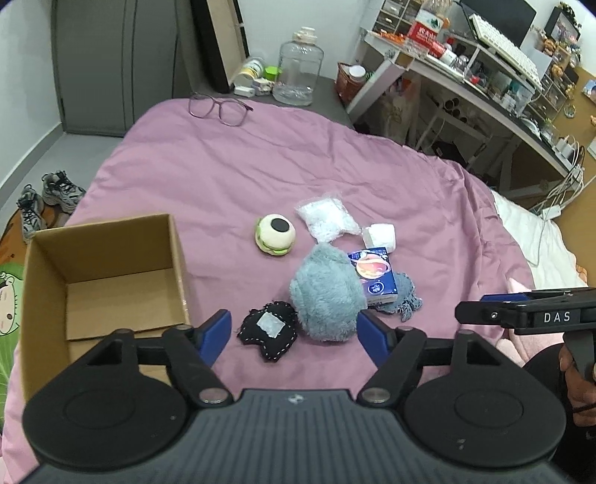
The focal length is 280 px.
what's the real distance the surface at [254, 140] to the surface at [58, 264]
Straight line: 39 centimetres.
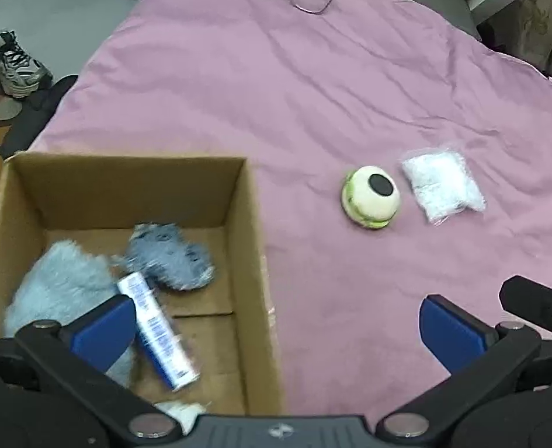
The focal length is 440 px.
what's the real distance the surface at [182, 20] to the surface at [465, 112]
Straight line: 36 centimetres.
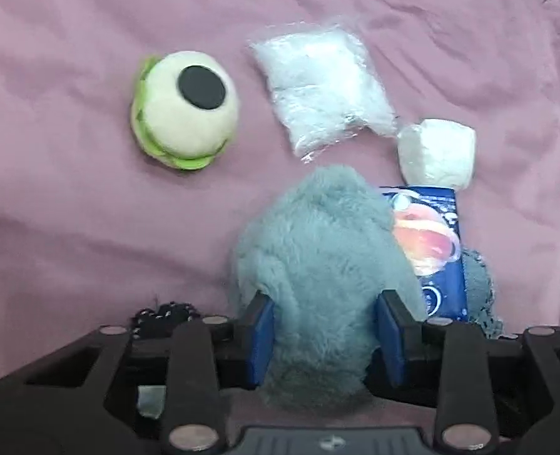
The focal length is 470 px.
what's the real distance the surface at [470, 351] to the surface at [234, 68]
Straight line: 21 centimetres.
